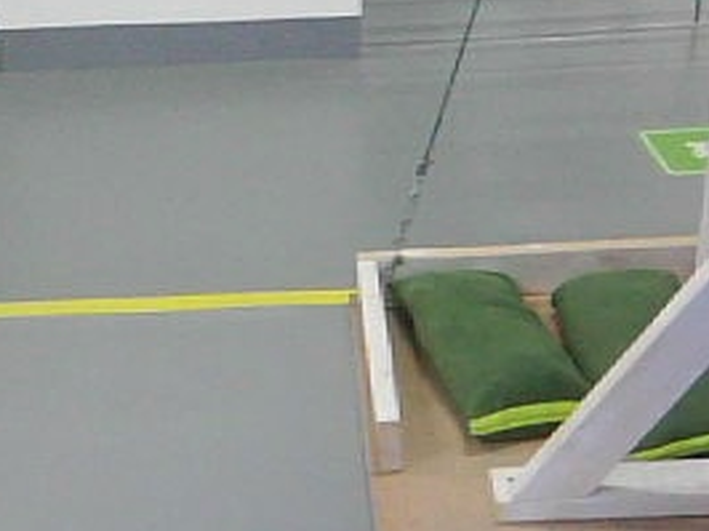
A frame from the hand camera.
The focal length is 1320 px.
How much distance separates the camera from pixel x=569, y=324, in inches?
Approx. 77.7in
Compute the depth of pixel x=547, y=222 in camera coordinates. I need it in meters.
Approx. 2.528m
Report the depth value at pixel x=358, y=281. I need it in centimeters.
Approx. 208.9cm
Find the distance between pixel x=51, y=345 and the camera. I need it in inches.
Approx. 82.5in
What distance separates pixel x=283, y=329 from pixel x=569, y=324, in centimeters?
Approx. 45.8cm
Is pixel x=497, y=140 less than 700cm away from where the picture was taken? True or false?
True
